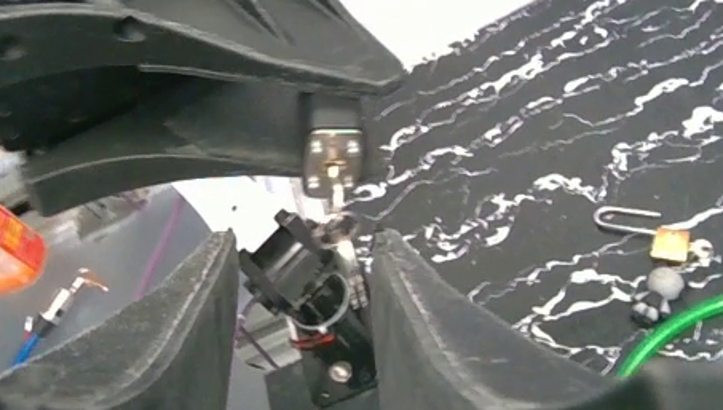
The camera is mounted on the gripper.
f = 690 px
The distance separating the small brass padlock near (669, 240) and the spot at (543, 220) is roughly 11.0 cm.
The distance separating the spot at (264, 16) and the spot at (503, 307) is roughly 48.2 cm.
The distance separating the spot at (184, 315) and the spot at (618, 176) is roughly 62.9 cm.
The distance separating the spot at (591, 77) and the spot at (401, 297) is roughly 68.6 cm.
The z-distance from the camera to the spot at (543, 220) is 66.9 cm.
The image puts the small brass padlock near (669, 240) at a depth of 60.6 cm.
